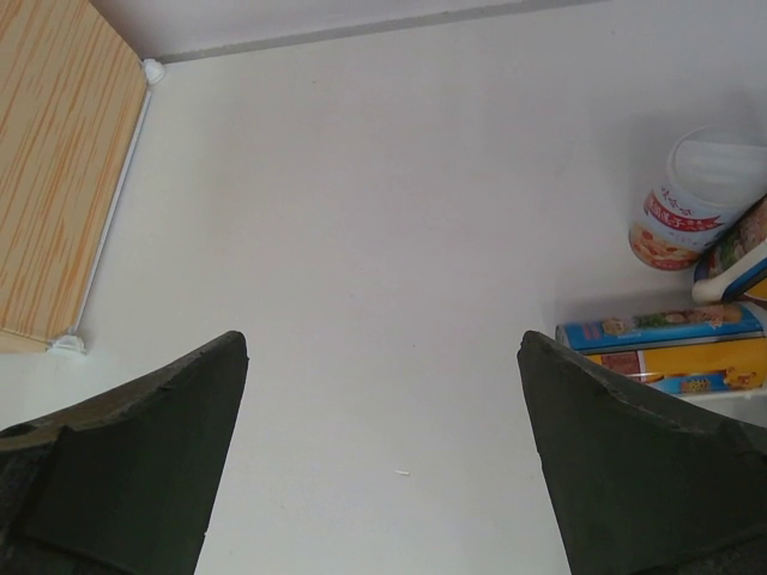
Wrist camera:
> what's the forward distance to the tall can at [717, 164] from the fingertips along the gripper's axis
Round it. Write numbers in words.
Eighteen centimetres.
